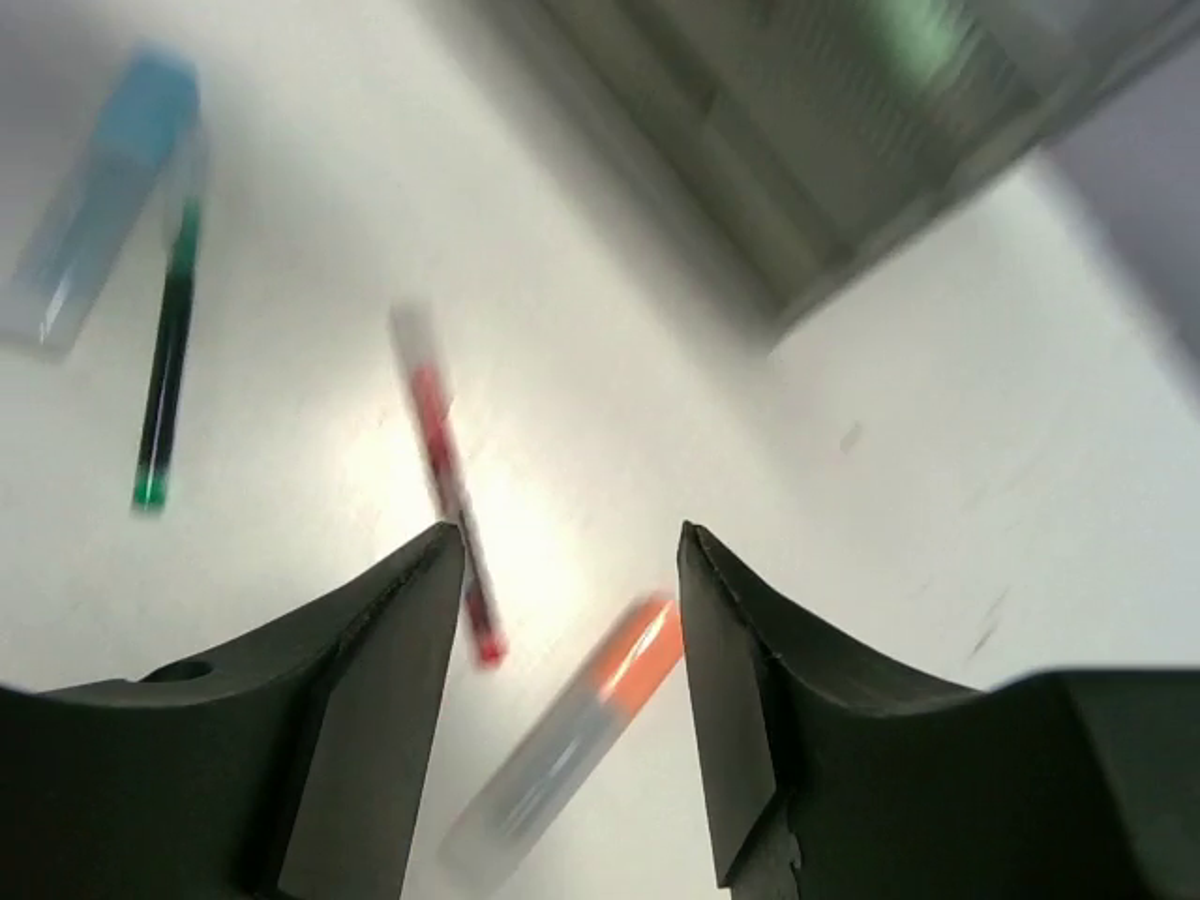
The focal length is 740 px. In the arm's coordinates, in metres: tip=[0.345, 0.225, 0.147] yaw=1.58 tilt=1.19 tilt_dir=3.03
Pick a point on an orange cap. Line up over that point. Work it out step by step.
Orange cap: pixel (640, 655)
Going straight down, the gripper lands at: (478, 601)
Gap right in the image ≈ 0.059 m
Gap up in the image ≈ -0.018 m
Image right, in the arm's axes = (cos(yaw), sin(yaw)) = (cos(1.58), sin(1.58)) = (-0.009, 1.000)
Image up, in the arm's axes = (-sin(yaw), cos(yaw)) = (-1.000, -0.009)
Move = gap right × image right + gap up × image up = 0.059 × (-0.009, 1.000) + (-0.018) × (-1.000, -0.009) = (0.017, 0.059) m
Goal = tip + move = (0.345, 0.225) + (0.017, 0.059) = (0.362, 0.284) m
Length of the move = √(0.017² + 0.059²) = 0.061 m
Lined up before the move (within 0.02 m)? 0.061 ≥ 0.02, so no
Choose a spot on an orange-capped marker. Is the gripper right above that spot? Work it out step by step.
Orange-capped marker: pixel (484, 844)
Going straight down, the gripper lands at: (478, 601)
Gap right in the image ≈ 0.007 m
Gap up in the image ≈ -0.082 m
Image right, in the arm's axes = (cos(yaw), sin(yaw)) = (cos(1.58), sin(1.58)) = (-0.009, 1.000)
Image up, in the arm's axes = (-sin(yaw), cos(yaw)) = (-1.000, -0.009)
Move = gap right × image right + gap up × image up = 0.007 × (-0.009, 1.000) + (-0.082) × (-1.000, -0.009) = (0.082, 0.008) m
Goal = tip + move = (0.345, 0.225) + (0.082, 0.008) = (0.427, 0.233) m
Length of the move = √(0.082² + 0.008²) = 0.082 m
Lined up (within 0.02 m)? 0.082 ≥ 0.02, so no
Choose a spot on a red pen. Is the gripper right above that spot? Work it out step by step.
Red pen: pixel (409, 319)
Going straight down, the gripper lands at: (478, 601)
Gap right in the image ≈ -0.033 m
Gap up in the image ≈ 0.107 m
Image right, in the arm's axes = (cos(yaw), sin(yaw)) = (cos(1.58), sin(1.58)) = (-0.009, 1.000)
Image up, in the arm's axes = (-sin(yaw), cos(yaw)) = (-1.000, -0.009)
Move = gap right × image right + gap up × image up = -0.033 × (-0.009, 1.000) + 0.107 × (-1.000, -0.009) = (-0.107, -0.034) m
Goal = tip + move = (0.345, 0.225) + (-0.107, -0.034) = (0.238, 0.191) m
Length of the move = √((-0.107)² + (-0.034)²) = 0.112 m
Lined up (within 0.02 m)? 0.112 ≥ 0.02, so no
